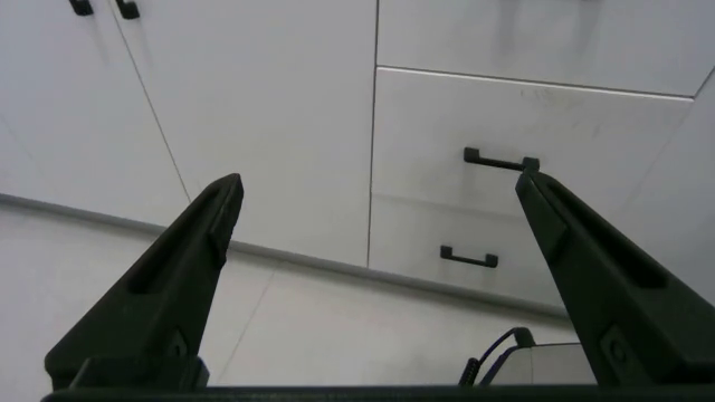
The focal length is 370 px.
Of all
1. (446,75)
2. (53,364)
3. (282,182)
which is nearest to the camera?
(53,364)

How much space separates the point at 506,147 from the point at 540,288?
1.068ft

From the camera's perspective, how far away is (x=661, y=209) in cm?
52.1

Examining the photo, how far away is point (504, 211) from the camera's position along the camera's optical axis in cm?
58.5

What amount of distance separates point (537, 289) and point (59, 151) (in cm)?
100.0

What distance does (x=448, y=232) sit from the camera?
0.65m

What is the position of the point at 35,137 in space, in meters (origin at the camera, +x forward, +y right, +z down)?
(0.739, -0.658, -0.142)

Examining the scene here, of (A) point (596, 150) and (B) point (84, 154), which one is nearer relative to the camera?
(A) point (596, 150)

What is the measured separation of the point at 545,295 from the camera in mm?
697

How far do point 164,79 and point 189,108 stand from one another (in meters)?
0.05

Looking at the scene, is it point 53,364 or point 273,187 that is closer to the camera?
point 53,364

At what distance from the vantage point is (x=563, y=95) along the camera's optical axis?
449 mm

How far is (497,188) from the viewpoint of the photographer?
55.9 centimetres

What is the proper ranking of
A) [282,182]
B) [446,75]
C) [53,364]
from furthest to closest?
[282,182]
[446,75]
[53,364]

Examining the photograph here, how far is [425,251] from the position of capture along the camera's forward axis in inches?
27.15

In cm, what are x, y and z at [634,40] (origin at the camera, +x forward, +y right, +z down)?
(39.8, 30.5, -18.4)

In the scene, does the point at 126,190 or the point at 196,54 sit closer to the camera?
the point at 196,54

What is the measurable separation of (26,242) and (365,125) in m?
0.95

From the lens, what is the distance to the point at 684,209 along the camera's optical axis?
514 millimetres

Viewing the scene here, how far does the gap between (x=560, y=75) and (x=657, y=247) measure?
13.38 inches

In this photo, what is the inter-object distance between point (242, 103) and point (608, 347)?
57.0 cm

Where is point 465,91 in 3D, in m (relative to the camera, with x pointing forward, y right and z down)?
(0.473, 0.140, -0.151)

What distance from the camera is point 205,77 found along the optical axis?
55.1 centimetres
